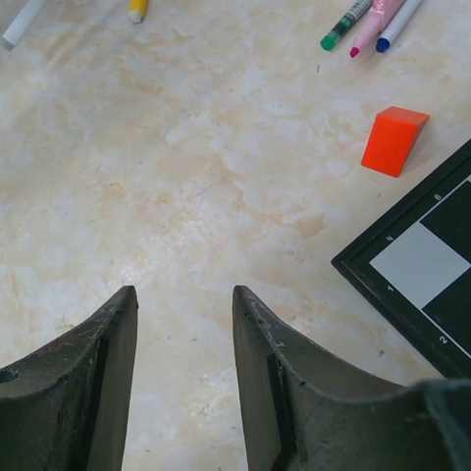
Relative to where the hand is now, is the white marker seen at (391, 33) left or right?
right

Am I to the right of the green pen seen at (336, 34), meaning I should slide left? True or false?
false

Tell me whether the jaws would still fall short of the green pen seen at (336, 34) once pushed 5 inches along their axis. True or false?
true

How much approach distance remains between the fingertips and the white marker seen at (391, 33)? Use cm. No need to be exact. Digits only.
22

